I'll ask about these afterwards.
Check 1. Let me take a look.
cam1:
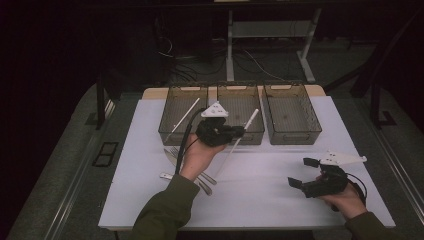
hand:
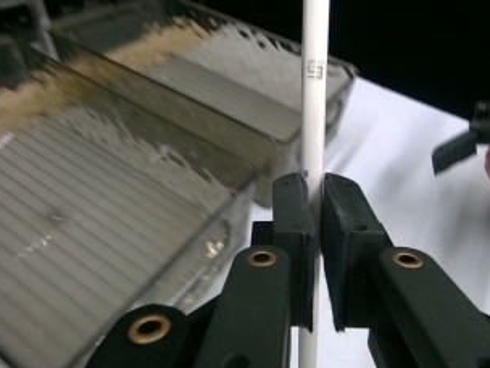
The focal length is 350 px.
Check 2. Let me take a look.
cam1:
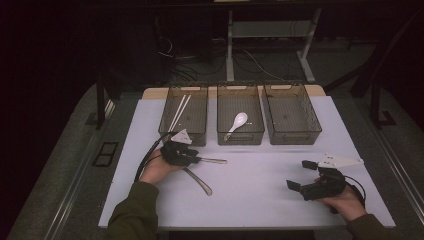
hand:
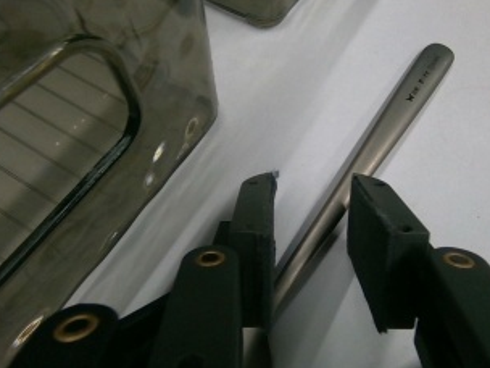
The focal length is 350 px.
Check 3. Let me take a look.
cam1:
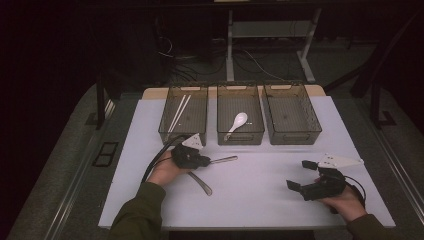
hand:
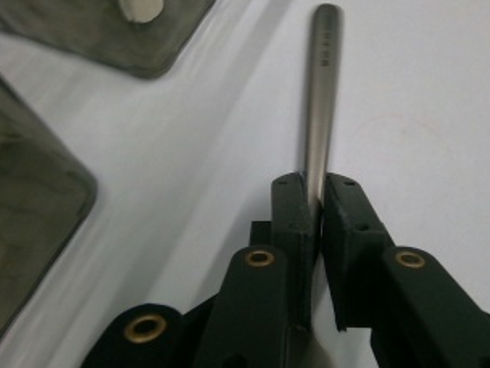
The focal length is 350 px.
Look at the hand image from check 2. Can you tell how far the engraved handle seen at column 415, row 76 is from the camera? The estimated depth of the engraved handle seen at column 415, row 76 from the camera is 0.135 metres.
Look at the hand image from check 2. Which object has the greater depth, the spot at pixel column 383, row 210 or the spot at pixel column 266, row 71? Of the spot at pixel column 383, row 210 and the spot at pixel column 266, row 71, the one farther from the camera is the spot at pixel column 266, row 71.
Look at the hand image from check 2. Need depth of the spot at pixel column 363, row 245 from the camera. The camera depth at the spot at pixel column 363, row 245 is 0.081 metres.
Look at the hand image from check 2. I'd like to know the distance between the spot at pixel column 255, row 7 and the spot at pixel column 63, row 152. The actual distance between the spot at pixel column 255, row 7 and the spot at pixel column 63, row 152 is close to 0.090 metres.
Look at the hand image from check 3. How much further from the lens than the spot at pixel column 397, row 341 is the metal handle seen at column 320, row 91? The difference in camera distance, the metal handle seen at column 320, row 91 minus the spot at pixel column 397, row 341, is 0.071 metres.
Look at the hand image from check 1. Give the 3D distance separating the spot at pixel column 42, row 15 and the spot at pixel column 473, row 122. The real-world distance between the spot at pixel column 42, row 15 and the spot at pixel column 473, row 122 is approximately 1.731 metres.
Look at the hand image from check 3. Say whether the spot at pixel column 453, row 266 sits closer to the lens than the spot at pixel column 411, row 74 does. Yep
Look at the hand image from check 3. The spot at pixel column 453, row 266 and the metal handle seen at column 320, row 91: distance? The distance separating the spot at pixel column 453, row 266 and the metal handle seen at column 320, row 91 is roughly 0.078 metres.
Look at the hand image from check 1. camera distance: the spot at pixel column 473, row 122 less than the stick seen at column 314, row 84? Nope
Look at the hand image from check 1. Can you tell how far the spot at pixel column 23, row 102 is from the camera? The spot at pixel column 23, row 102 lies at roughly 0.349 metres from the camera.
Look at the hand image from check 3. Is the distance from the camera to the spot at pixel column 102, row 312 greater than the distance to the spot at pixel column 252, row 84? Nope
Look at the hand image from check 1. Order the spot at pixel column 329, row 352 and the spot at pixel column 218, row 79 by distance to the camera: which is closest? Depth-wise, of the spot at pixel column 329, row 352 and the spot at pixel column 218, row 79, the nearer is the spot at pixel column 329, row 352.
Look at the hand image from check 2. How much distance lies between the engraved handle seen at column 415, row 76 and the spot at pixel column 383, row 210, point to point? The spot at pixel column 383, row 210 lies at a distance from the engraved handle seen at column 415, row 76 of about 0.087 metres.
